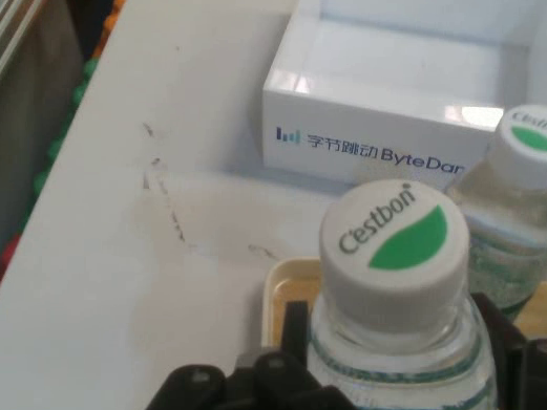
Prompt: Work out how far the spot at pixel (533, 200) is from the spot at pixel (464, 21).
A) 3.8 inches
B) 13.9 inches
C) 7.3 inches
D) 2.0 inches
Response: B

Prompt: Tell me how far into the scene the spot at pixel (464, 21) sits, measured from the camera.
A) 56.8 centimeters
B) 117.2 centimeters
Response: A

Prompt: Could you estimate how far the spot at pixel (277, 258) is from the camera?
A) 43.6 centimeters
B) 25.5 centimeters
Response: A

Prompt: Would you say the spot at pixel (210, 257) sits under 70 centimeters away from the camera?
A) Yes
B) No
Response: A

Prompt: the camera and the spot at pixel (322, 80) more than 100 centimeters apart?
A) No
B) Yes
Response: A

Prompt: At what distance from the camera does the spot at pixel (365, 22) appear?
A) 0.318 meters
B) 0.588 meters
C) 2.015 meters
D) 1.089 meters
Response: B

